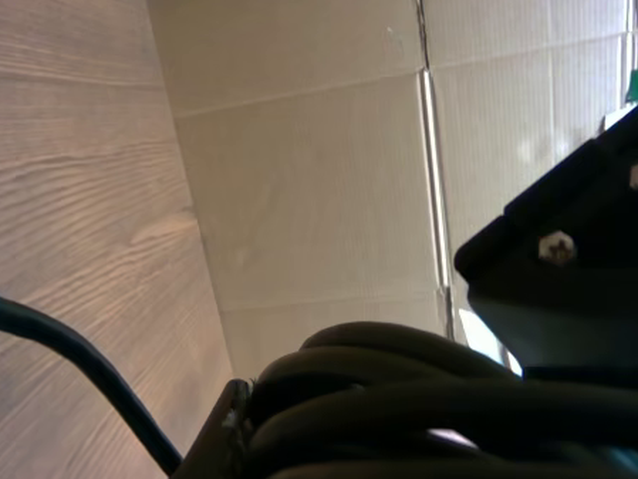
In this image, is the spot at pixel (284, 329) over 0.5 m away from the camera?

yes

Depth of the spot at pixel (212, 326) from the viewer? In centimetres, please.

86.3 cm

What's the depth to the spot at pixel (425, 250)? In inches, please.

33.3 in

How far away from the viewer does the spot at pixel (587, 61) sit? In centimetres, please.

74.8 cm

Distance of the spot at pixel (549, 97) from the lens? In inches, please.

30.1 in

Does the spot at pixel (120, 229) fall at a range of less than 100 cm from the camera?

yes

